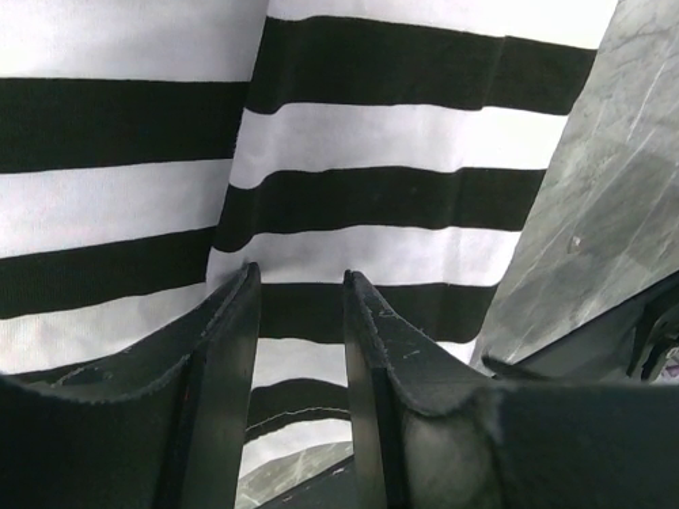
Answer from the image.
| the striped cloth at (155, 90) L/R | left |
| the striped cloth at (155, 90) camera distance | 11.1cm |
